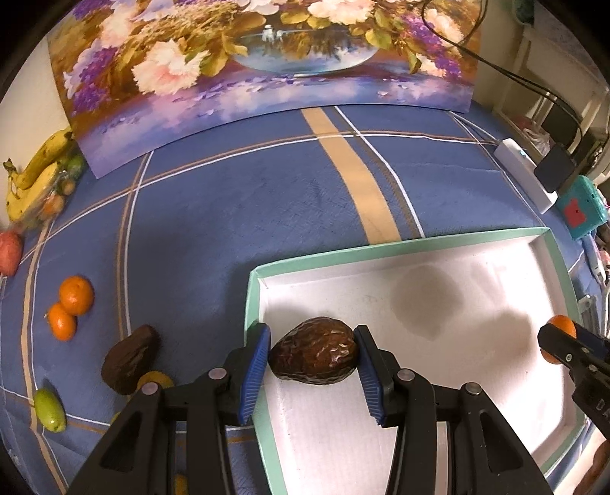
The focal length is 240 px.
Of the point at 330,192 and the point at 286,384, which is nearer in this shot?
the point at 286,384

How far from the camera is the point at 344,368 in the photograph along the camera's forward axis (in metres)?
0.092

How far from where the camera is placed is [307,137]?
0.713 ft

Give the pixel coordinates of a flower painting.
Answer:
[244, 68]

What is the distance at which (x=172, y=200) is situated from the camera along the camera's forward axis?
18.2 cm

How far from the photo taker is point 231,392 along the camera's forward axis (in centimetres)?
6.5

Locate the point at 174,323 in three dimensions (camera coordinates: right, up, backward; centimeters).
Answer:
(-8.9, -4.9, -13.5)

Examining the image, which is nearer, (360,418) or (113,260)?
(360,418)

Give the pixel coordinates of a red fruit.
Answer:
[9, 253]

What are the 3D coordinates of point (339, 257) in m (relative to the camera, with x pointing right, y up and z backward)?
(0.020, -0.006, -0.132)

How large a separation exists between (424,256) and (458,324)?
2.20 inches

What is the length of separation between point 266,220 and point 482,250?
0.179 m

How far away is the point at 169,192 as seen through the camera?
187 mm

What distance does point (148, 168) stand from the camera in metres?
0.211

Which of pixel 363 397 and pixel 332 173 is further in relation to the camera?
pixel 332 173

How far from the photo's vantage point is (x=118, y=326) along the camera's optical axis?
132mm

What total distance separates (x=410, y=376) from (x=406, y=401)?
11mm

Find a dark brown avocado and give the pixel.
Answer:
(314, 352)

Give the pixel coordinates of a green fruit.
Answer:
[51,410]

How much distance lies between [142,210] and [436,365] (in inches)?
10.64

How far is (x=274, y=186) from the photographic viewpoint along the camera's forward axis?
183 millimetres
